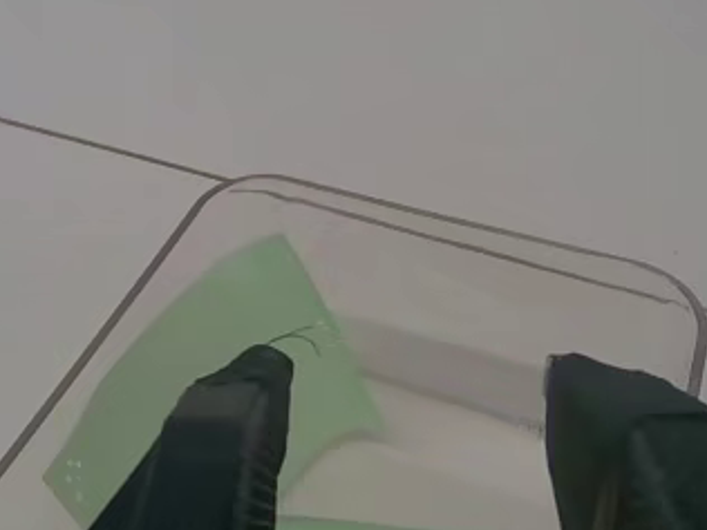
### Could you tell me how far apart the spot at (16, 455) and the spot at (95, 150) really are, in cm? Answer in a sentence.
Measured point to point, the spot at (16, 455) and the spot at (95, 150) are 12.7 centimeters apart.

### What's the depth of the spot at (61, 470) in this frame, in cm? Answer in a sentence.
The spot at (61, 470) is at a depth of 20.4 centimeters.

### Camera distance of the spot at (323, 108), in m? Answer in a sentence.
The camera sees the spot at (323, 108) at a depth of 0.322 meters.

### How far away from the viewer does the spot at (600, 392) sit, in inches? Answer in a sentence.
The range from the camera to the spot at (600, 392) is 3.3 inches.

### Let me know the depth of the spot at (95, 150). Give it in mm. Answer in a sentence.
In camera coordinates, the spot at (95, 150) has a depth of 302 millimeters.

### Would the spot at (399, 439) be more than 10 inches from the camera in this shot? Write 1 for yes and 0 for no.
0

